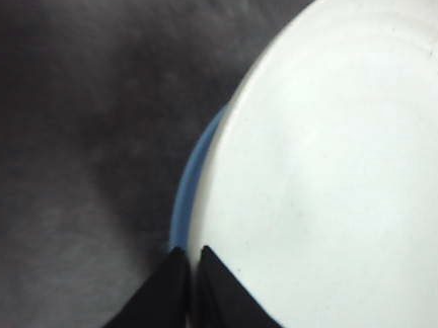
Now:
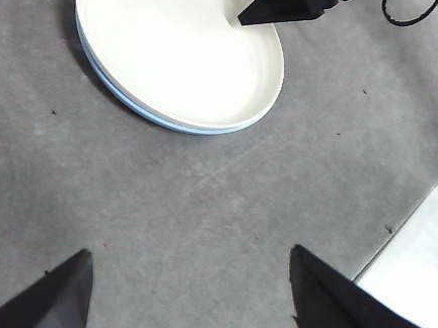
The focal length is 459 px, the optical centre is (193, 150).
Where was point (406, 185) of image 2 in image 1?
out of view
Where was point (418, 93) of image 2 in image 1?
out of view
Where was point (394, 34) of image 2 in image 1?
out of view
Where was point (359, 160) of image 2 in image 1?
out of view
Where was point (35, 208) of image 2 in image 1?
out of view
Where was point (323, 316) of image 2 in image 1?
on the gripper
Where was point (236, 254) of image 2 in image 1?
out of view
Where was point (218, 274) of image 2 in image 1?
out of view
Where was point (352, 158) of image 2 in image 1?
out of view
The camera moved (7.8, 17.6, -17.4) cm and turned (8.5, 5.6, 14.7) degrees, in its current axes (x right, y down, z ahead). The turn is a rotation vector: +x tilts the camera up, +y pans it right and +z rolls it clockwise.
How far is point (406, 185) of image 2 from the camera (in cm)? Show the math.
In image 1: out of view, so can't triangulate
Depth by eye ≈ 49.5 cm
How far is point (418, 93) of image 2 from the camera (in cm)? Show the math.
In image 1: out of view, so can't triangulate
Depth by eye ≈ 57.6 cm
